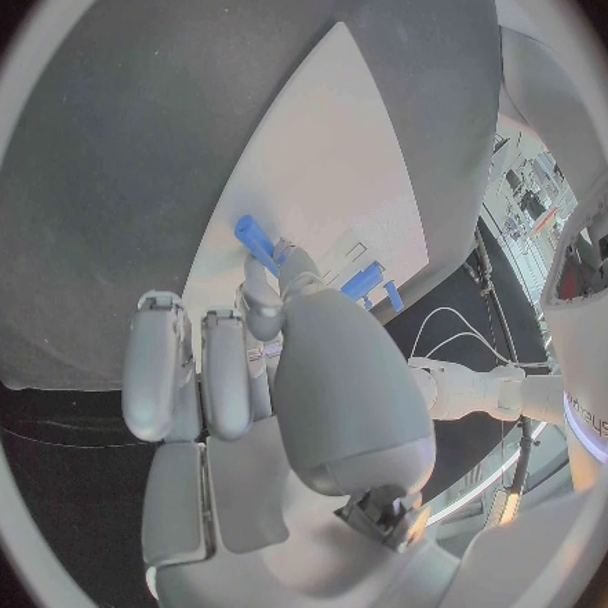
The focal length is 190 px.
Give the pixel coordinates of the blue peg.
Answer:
[252, 235]

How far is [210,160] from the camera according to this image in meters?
0.078

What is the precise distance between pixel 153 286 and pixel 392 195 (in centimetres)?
21.1

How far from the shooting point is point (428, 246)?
270 mm

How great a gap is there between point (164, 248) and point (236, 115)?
83mm

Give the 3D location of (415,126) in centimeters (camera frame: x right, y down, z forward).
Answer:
(8.2, -10.4, 9.7)

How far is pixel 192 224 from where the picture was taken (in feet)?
0.331

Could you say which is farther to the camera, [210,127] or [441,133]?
[441,133]

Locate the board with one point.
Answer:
(323, 150)

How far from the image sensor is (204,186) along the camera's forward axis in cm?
8.7

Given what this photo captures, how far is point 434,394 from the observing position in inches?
13.01

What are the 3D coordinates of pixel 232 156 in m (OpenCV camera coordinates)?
(-0.038, -0.062, 0.082)

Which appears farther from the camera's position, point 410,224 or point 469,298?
point 469,298

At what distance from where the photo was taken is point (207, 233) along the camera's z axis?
10.7 centimetres

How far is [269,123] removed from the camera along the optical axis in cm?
7.3

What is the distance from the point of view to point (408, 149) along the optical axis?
11.3 cm

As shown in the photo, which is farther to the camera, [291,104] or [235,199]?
[235,199]

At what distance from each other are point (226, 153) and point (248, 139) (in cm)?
1.3

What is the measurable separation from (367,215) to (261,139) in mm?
109
